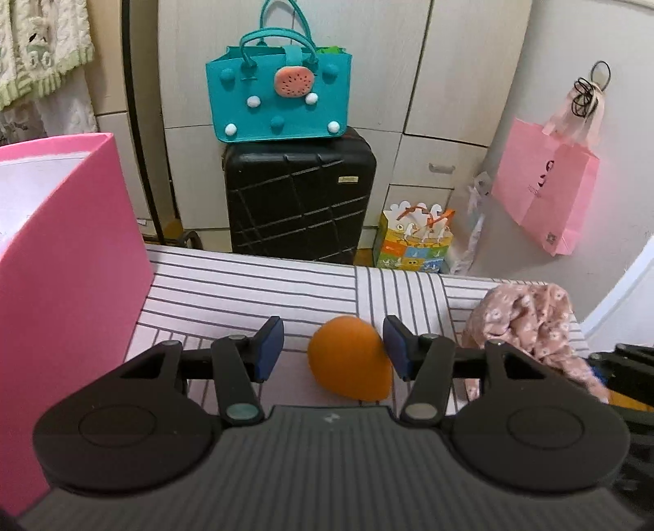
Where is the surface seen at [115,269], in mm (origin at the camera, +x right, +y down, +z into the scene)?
(-118, 10, 139)

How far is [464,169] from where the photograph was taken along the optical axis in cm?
97.1

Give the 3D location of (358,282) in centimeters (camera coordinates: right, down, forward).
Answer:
(2.1, 2.2, 21.9)

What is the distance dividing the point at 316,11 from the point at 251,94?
296 millimetres

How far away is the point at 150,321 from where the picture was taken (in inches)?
6.64

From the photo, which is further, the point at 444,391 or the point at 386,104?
the point at 386,104

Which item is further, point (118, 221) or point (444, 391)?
point (118, 221)

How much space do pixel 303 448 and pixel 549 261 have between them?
85.1 cm

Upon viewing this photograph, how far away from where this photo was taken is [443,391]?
65 mm

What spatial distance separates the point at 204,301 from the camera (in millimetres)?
188

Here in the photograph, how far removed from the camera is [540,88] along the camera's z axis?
644 mm

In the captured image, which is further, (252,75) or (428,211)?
(428,211)

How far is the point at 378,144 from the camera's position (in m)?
0.877

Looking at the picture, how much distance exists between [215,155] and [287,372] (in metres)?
0.796

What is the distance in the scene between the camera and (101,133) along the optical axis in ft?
0.383

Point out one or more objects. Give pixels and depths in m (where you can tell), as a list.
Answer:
- colourful gift bag (415, 241): 1.003 m
- black suitcase (301, 204): 0.703 m
- teal bag (280, 98): 0.572 m
- tall pink box (61, 262)
- orange egg-shaped sponge (350, 358): 0.135 m
- hanging pink paper bag (546, 192): 0.598 m

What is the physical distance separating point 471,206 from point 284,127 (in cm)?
67.2

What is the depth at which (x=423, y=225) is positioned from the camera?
1.003 m
